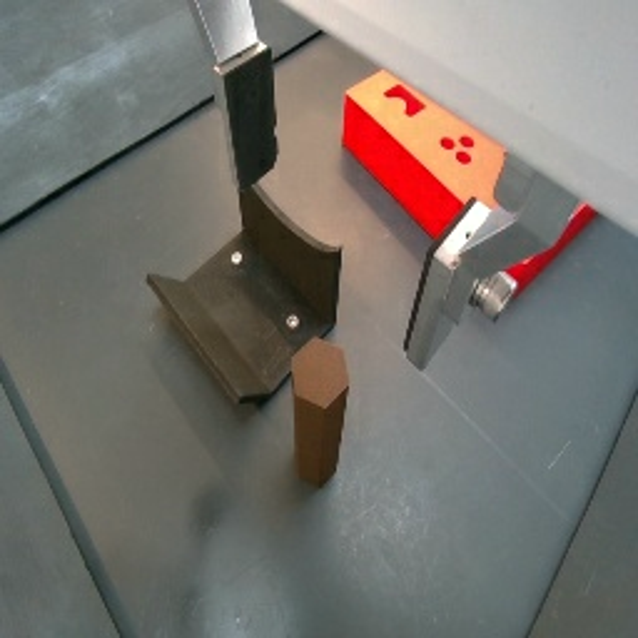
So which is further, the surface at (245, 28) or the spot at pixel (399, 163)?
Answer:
spot at pixel (399, 163)
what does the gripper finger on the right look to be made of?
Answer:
It looks like metal, with a dark pad on its inner face.
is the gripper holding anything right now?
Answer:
No, nothing's in it.
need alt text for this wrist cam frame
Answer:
An open robot gripper over a grey surface with a brown hexagonal peg, a dark curved bracket and a red and orange block.
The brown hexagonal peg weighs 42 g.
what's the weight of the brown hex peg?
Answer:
The brown hex peg weighs 42 g.
